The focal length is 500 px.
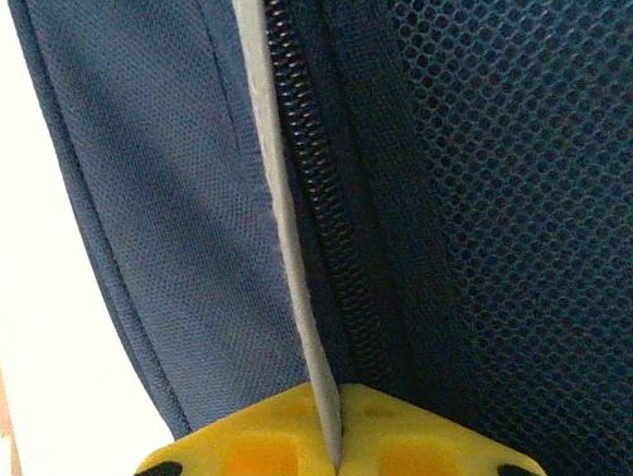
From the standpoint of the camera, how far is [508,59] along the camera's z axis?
0.254 feet

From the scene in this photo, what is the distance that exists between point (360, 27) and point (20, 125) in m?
0.409

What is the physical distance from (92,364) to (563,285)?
424mm

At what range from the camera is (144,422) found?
397mm

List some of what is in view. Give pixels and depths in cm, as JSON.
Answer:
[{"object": "dark zip", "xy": [310, 181], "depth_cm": 9.1}]

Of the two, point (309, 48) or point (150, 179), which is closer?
point (309, 48)

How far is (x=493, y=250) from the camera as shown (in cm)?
8.8

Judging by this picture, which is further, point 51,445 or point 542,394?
point 51,445

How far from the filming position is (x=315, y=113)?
89 mm

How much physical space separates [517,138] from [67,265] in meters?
0.411

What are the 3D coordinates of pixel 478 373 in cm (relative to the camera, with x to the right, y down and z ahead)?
(3.1, 2.6, 9.5)

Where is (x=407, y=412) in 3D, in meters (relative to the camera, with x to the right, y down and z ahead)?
(0.014, 0.027, 0.078)

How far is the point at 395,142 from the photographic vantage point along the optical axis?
0.091 meters

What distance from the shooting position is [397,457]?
7.1cm

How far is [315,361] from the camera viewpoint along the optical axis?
7.1 cm

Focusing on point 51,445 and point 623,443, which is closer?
point 623,443

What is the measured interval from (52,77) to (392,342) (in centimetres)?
12.7

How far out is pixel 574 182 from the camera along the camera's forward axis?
0.078 meters
